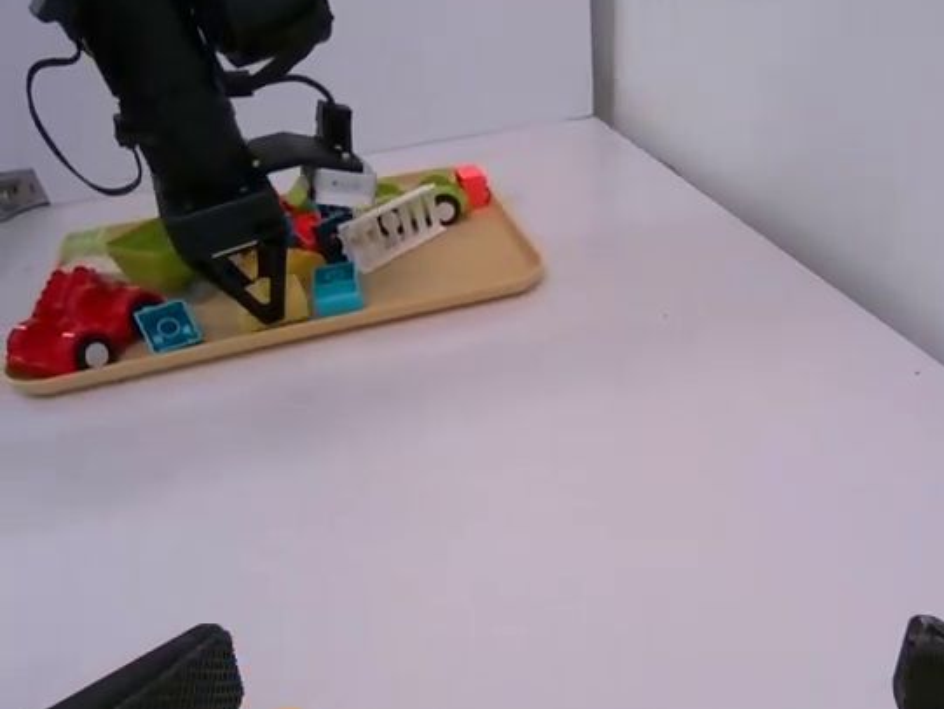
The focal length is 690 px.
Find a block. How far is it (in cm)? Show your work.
Location: (168, 329)
Endpoints: (141, 334), (192, 320)
Span in the image = sqrt((192 - 141)^2 + (334 - 320)^2) = 53 px
Physical span ≈ 3.5 cm
Depth = focal length * physical span / span in the image = 690 * 3.5 / 53 = 45.6 cm
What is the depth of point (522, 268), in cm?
55.1
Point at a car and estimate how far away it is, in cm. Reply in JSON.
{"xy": [79, 329], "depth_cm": 44.8}
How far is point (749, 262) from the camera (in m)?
0.550
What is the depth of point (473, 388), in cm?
43.4
